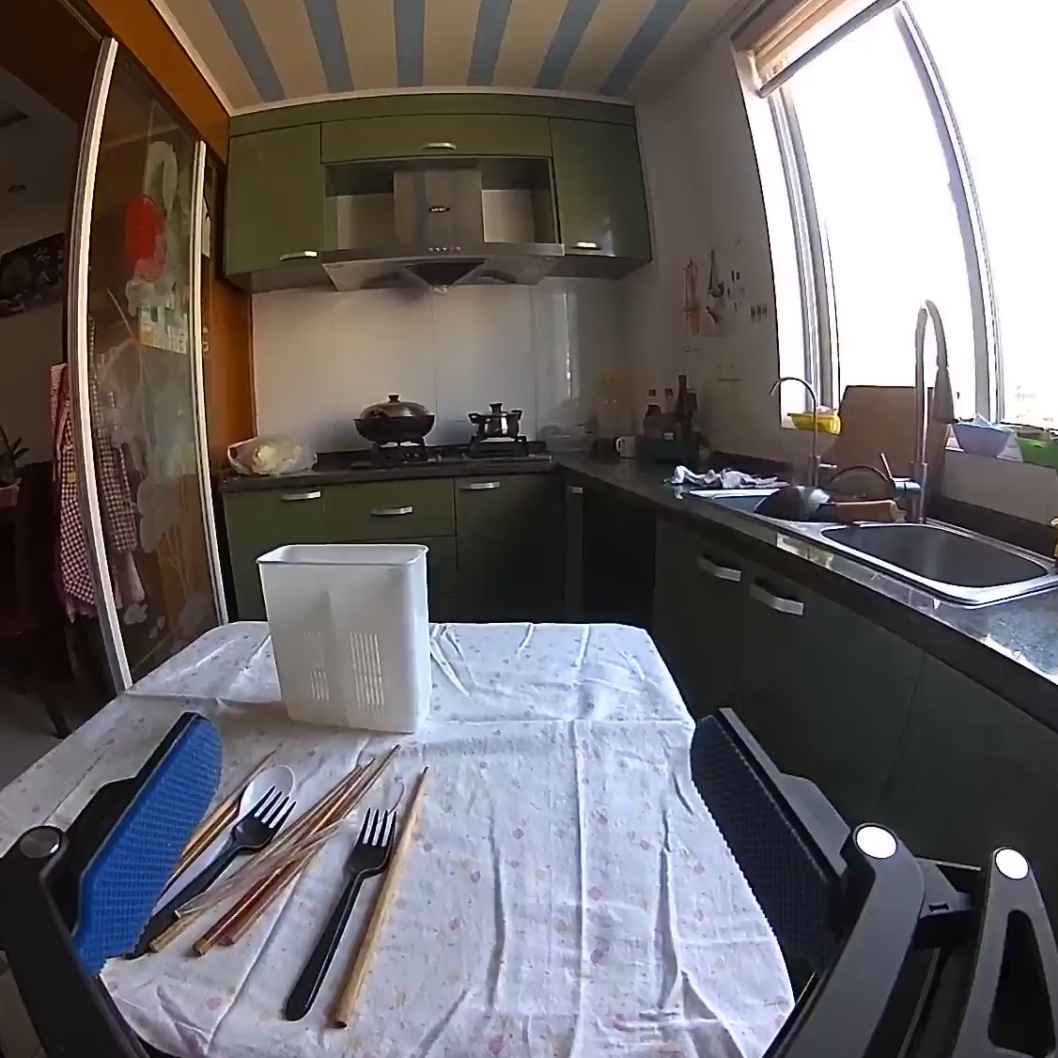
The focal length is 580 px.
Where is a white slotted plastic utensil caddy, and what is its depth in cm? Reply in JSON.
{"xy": [347, 608], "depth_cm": 46.9}
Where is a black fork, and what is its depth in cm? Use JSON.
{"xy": [372, 850], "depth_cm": 34.3}
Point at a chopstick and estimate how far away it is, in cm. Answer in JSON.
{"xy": [341, 1016], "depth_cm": 21.4}
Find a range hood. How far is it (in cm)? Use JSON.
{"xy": [435, 248], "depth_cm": 195.0}
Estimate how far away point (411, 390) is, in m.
2.518
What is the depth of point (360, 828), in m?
0.370
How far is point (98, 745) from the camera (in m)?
0.460
